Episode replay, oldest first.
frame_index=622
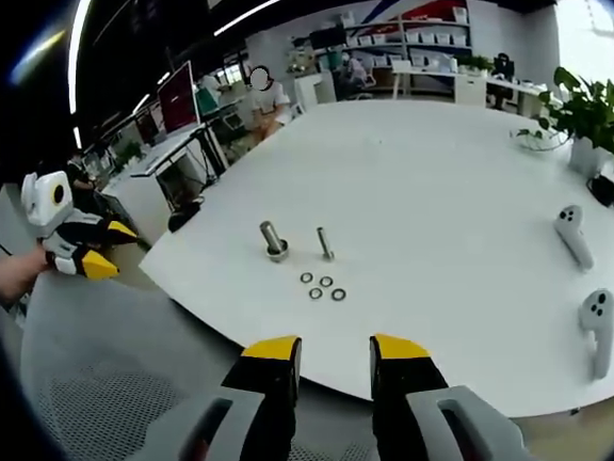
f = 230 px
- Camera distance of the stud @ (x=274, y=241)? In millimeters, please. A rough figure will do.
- around 341 millimetres
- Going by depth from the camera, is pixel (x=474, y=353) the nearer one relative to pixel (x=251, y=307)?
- yes
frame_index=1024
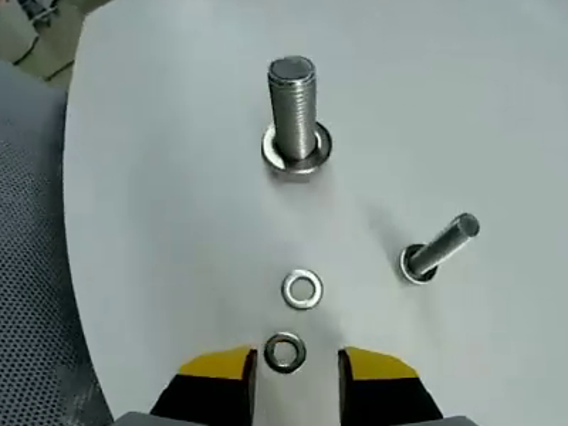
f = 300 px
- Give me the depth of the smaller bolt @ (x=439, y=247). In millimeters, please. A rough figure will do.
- around 100 millimetres
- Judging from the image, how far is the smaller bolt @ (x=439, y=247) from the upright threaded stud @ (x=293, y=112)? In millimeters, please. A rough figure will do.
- around 80 millimetres
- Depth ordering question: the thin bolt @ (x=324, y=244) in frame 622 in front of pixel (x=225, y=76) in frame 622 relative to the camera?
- yes
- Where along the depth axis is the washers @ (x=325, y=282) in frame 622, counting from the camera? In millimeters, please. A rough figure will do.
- around 306 millimetres
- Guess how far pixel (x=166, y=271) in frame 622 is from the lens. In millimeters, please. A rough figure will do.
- around 426 millimetres
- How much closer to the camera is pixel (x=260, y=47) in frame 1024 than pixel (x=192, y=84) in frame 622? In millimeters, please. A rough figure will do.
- 348 millimetres
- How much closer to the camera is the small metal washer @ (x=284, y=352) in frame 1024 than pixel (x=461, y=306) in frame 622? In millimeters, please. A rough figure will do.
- 86 millimetres
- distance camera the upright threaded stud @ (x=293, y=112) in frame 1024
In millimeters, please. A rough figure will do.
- around 123 millimetres
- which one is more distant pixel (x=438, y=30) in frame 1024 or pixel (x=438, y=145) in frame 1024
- pixel (x=438, y=30) in frame 1024
